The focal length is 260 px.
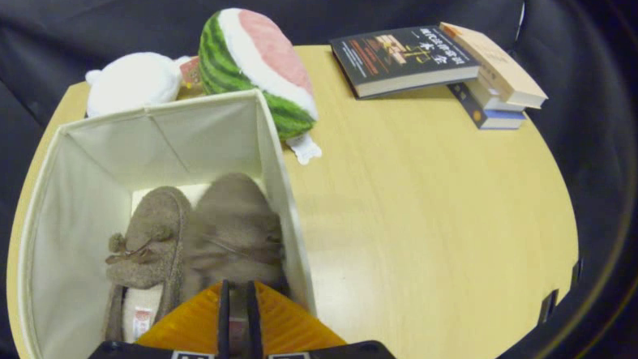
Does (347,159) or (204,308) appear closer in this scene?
(204,308)

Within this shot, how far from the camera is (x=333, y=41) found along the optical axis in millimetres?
477

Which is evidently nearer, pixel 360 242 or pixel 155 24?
pixel 360 242

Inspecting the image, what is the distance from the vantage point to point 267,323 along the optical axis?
9.5 centimetres

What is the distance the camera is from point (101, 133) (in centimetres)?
16.3

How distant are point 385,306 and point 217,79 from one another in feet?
1.210

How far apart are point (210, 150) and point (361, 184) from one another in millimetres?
203

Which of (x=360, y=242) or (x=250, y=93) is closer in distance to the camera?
(x=250, y=93)

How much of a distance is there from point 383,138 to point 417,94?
17.8 cm

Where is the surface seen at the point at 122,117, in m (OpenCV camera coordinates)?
(-0.152, -0.058, 0.159)

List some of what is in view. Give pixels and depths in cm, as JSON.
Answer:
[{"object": "storage box", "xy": [79, 198], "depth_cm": 15.9}]

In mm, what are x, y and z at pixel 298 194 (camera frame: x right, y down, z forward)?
(-25, 22, 332)

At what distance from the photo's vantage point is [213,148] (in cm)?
22.8

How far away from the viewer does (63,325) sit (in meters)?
0.091

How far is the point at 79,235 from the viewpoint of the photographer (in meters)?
0.149

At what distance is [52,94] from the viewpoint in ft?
1.328

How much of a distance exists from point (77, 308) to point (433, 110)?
0.603 metres

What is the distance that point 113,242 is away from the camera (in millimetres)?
197
